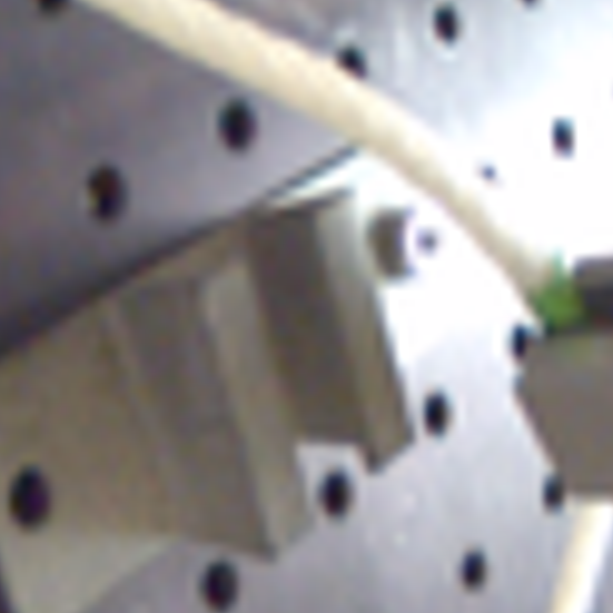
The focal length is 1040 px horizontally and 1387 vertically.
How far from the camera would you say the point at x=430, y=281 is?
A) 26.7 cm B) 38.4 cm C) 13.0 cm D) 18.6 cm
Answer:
D)
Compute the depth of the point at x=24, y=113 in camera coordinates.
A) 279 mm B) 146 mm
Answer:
B)
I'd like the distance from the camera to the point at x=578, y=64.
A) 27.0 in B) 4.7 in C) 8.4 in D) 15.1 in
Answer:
C)
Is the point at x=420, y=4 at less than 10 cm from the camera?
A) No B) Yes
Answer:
A)
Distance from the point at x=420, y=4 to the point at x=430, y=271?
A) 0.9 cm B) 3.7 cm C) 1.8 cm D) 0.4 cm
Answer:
B)
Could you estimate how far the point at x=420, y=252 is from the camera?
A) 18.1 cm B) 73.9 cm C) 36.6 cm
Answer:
A)
